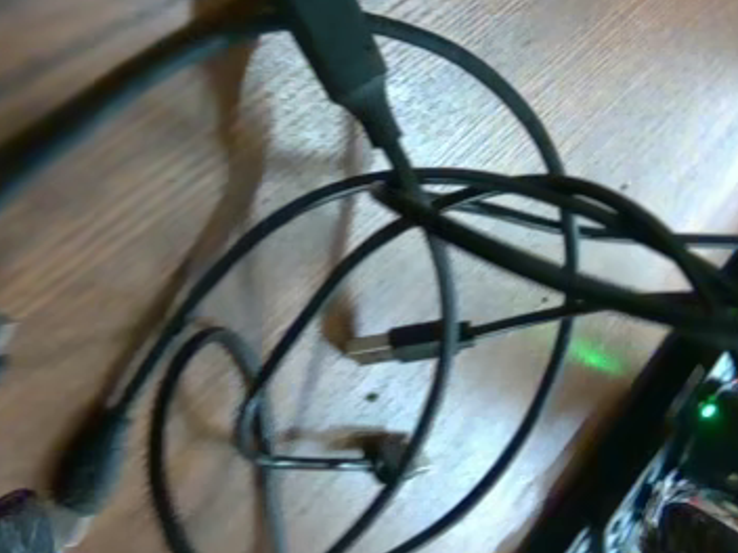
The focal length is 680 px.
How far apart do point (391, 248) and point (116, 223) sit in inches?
3.27

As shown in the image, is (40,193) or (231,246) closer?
(40,193)

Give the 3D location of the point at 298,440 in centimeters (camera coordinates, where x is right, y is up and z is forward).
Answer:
(-2.0, -4.7, 19.3)

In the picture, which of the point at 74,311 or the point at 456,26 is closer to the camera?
the point at 74,311

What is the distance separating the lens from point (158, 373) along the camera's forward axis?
149mm

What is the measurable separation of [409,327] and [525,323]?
0.09 meters

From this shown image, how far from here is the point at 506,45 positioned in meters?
0.20

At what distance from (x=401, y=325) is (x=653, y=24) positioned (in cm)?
15.4

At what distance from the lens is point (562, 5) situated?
0.693ft

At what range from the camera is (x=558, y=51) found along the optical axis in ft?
0.72

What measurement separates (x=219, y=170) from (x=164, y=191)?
0.01m

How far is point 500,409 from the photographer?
281 millimetres

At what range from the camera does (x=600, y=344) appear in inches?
13.30

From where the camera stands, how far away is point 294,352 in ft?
0.58

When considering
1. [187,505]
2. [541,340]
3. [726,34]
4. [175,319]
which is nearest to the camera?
[175,319]

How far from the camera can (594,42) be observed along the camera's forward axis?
9.14 inches

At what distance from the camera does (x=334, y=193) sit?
16.5 centimetres

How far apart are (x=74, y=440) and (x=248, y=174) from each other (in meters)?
0.07

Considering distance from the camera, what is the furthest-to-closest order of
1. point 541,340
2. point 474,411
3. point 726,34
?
point 726,34, point 541,340, point 474,411

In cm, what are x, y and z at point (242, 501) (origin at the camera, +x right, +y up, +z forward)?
(-3.5, -6.2, 18.4)

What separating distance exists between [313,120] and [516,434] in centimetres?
19.6

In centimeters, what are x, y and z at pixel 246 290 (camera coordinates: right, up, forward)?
(-2.9, -0.3, 15.9)

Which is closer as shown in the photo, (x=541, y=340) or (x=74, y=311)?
(x=74, y=311)
